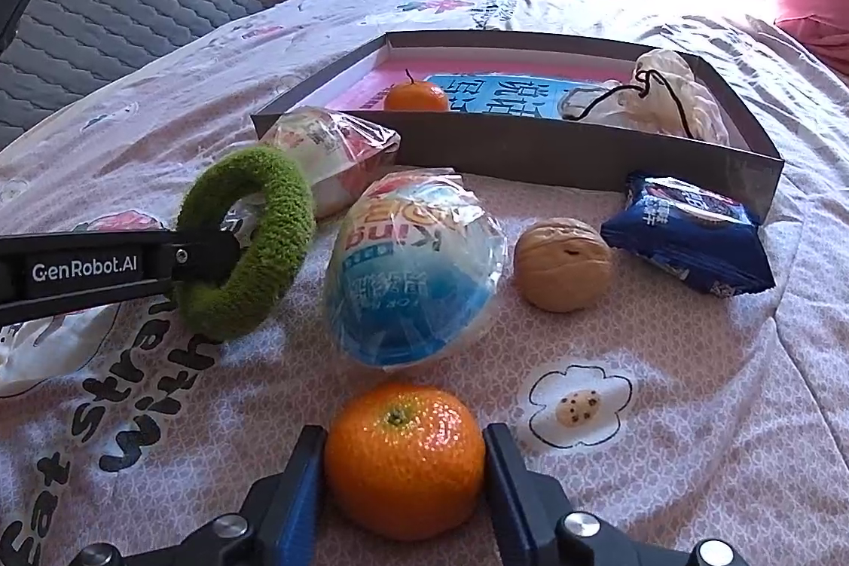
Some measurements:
**Question:** If the orange at x=405, y=452 and the snack at x=690, y=231 were packed into a tray keeping their left-to-right order from the photo, which end would the snack at x=690, y=231 go in, left or right?
**Answer:** Right.

**Question:** If the items were numbered upward starting from the bottom of the picture, which of the snack at x=690, y=231 or the orange at x=405, y=452 gets the smaller number?
**Answer:** The orange.

**Question:** Tracing a straight line with your finger from the snack at x=690, y=231 toward the orange at x=405, y=452, do you move left or right?
**Answer:** Left.

